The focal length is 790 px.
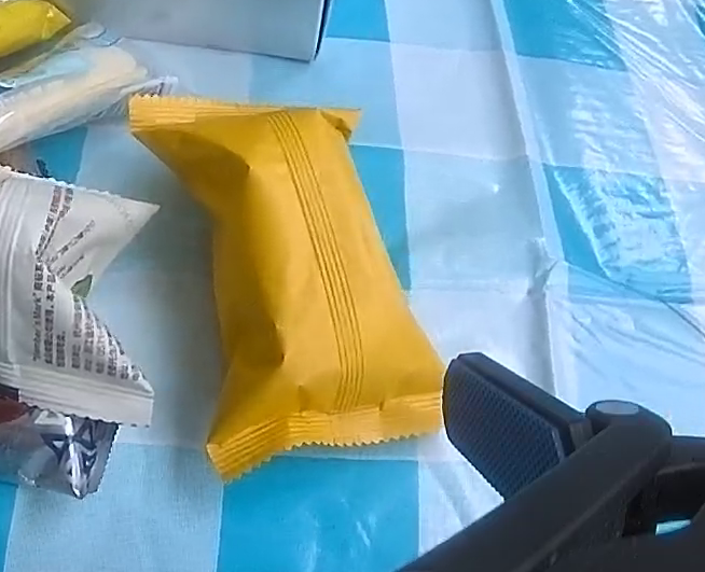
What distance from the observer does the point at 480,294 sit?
26.4cm

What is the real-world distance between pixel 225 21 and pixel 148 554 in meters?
0.189

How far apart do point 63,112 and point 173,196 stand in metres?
0.050

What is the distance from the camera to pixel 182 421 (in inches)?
8.88

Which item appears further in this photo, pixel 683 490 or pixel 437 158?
pixel 437 158

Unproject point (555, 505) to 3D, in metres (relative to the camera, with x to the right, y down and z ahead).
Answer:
(0.021, 0.022, 0.077)

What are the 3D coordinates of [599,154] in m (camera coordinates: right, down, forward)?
(0.100, -0.049, 0.306)

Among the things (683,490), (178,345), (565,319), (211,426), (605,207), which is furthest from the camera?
(605,207)

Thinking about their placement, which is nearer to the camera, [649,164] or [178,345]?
[178,345]

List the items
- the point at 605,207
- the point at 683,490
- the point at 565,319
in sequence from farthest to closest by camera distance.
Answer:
1. the point at 605,207
2. the point at 565,319
3. the point at 683,490

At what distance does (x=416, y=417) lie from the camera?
0.225 meters

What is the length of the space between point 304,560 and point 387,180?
133mm

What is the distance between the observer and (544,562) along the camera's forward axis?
70mm

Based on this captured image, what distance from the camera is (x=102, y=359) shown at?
195 mm

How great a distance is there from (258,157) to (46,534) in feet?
0.393

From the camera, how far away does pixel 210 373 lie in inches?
9.22

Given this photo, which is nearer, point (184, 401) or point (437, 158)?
point (184, 401)

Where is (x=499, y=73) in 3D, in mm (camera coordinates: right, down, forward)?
(62, -84, 317)

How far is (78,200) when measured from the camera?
0.203 m

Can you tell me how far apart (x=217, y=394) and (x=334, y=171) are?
7.3cm

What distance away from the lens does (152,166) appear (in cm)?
26.5

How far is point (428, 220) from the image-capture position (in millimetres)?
275

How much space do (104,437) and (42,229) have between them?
0.057 meters
